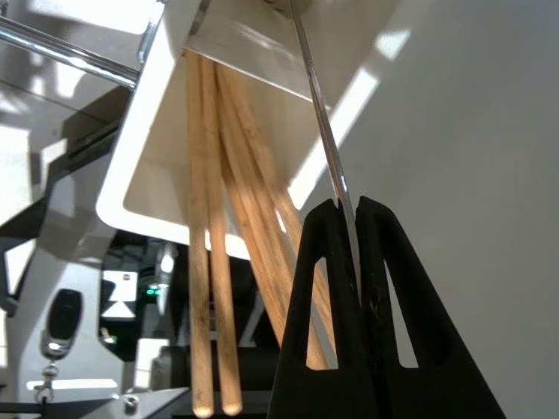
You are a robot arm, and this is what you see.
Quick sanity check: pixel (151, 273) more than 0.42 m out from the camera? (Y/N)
Y
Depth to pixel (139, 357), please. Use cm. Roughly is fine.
73
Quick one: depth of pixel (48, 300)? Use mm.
594
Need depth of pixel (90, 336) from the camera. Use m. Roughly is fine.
0.68
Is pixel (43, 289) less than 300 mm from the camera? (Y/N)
N
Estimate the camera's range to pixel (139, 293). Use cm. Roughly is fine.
68
